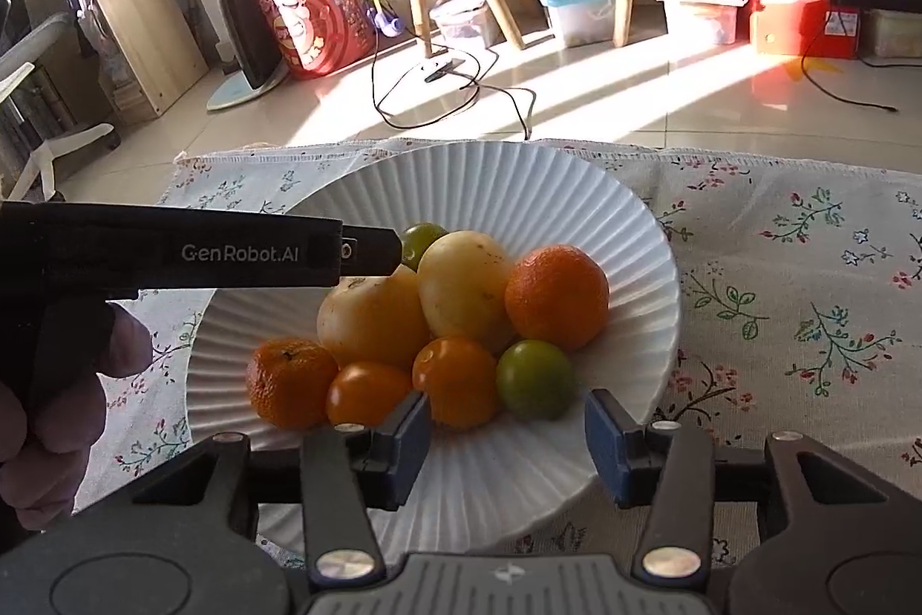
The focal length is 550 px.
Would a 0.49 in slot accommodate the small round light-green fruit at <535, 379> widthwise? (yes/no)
no

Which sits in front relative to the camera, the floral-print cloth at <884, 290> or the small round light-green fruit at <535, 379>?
the small round light-green fruit

